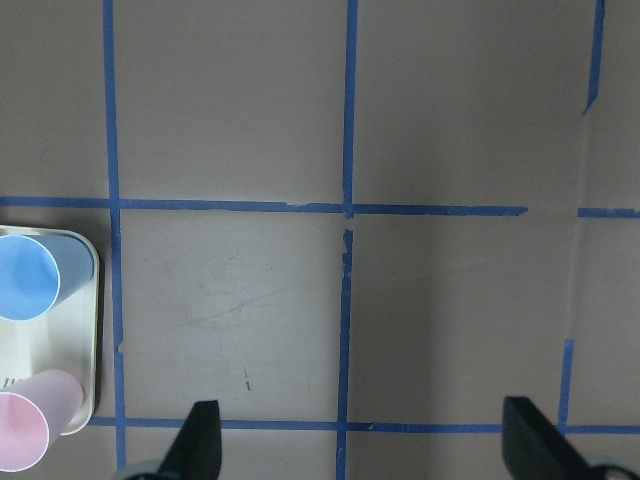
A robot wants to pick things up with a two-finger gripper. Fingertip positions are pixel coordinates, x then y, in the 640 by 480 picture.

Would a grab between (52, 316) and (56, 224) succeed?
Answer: Yes

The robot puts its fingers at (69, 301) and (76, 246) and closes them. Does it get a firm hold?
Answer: No

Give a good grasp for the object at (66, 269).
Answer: [[44, 276], [101, 273]]

